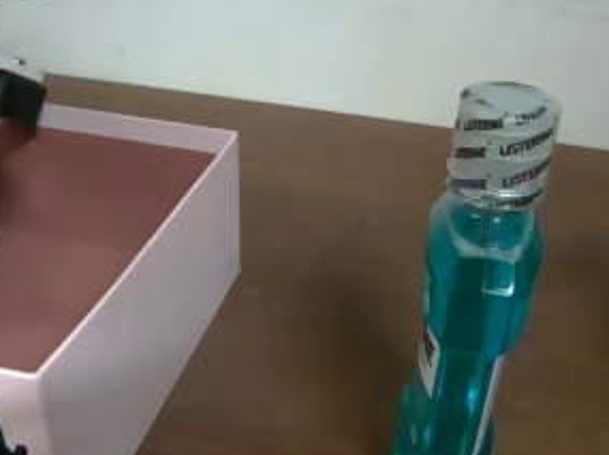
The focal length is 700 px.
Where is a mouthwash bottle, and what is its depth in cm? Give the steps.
Position in the image: (483, 250)
Opposite edges: (422, 301), (526, 317)
Apparent size = √((526 - 422)² + (317 - 301)²) = 105 px
Actual size ≈ 3.3 cm
Depth = focal length × actual size / apparent size = 700 × 3.3 / 105 = 22.0 cm
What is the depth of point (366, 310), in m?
0.397
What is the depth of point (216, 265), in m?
0.374
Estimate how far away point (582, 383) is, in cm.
35.5
